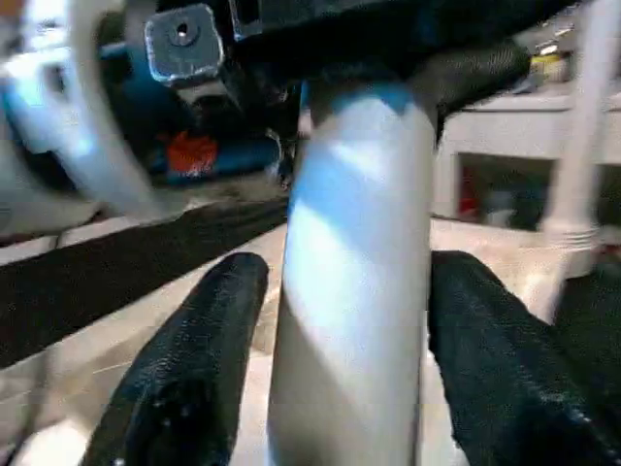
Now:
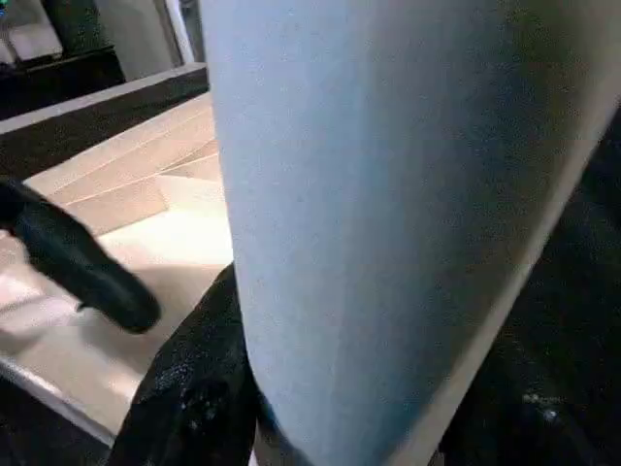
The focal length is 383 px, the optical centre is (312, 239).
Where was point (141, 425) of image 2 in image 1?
on the gripper
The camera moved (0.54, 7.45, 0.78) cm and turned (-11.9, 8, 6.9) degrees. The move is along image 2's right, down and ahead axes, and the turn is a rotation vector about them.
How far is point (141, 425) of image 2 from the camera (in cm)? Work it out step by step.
In image 1: it moves with the camera, so can't triangulate
Depth by eye ≈ 6.1 cm
